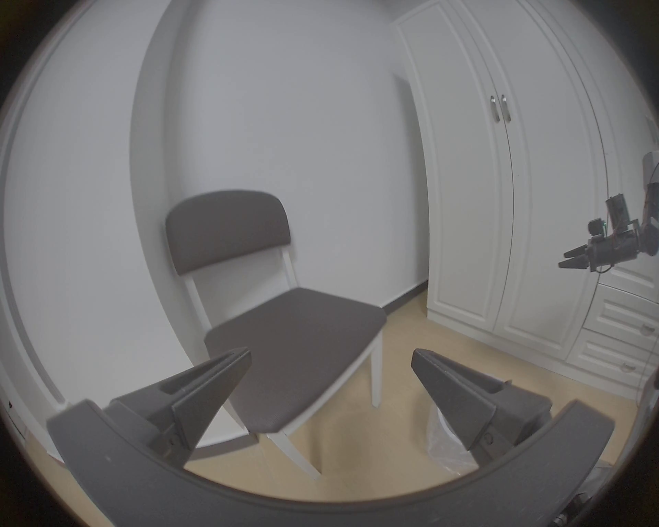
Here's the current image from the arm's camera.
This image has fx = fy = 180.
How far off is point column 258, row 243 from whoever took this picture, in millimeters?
541

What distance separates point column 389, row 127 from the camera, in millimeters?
842

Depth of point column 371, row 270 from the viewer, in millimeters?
963

